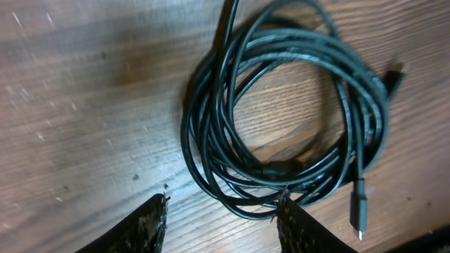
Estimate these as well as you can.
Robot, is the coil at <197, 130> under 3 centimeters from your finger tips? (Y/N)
N
